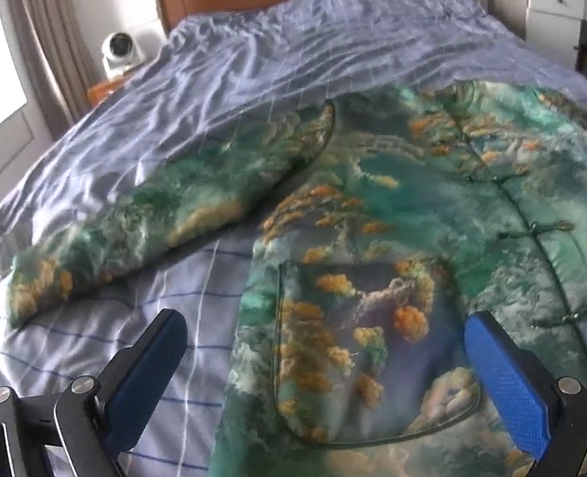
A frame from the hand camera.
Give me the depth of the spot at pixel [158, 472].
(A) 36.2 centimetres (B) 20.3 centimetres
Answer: (B)
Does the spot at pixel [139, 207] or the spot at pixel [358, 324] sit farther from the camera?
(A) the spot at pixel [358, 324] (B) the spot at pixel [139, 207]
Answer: (B)
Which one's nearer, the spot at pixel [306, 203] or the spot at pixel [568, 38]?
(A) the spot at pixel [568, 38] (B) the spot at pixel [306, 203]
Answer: (B)
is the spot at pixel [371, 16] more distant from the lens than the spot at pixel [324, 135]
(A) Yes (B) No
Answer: (A)
